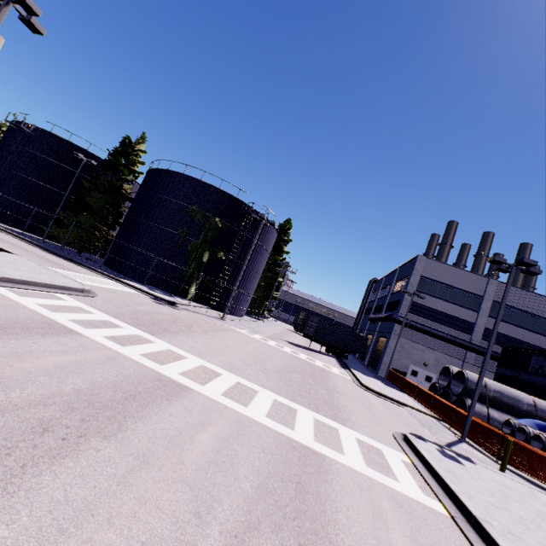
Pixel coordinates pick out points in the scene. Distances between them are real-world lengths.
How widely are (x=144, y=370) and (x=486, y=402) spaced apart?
2181 centimetres

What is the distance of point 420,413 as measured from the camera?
56.7 ft

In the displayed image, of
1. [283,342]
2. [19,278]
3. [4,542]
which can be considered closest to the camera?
[4,542]

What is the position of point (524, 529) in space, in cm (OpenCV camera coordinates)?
(581, 593, 631)

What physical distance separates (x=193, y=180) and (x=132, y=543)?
2969 centimetres

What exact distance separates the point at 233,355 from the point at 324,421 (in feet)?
18.3

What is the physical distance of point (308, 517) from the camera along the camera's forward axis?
4.29 m

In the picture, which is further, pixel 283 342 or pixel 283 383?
pixel 283 342

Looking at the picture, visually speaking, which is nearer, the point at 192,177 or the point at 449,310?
the point at 192,177

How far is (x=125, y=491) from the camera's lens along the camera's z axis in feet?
11.3

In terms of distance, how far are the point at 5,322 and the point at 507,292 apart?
21.3 meters

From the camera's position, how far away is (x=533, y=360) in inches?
931

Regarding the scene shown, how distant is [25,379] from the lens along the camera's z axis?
4875 mm

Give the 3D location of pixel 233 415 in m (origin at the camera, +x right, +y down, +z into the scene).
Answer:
(-0.99, 3.53, 6.78)

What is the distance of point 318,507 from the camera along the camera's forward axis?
182 inches

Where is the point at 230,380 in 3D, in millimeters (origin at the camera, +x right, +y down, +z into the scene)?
(-1445, 3665, 9344)

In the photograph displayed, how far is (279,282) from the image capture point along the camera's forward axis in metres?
45.7

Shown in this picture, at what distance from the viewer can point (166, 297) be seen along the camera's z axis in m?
23.1

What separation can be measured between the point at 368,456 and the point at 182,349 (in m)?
7.25

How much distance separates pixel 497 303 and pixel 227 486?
37.5 m

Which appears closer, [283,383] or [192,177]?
[283,383]

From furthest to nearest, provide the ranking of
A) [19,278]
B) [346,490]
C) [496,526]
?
[19,278] > [496,526] > [346,490]

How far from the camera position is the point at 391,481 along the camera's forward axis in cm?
664
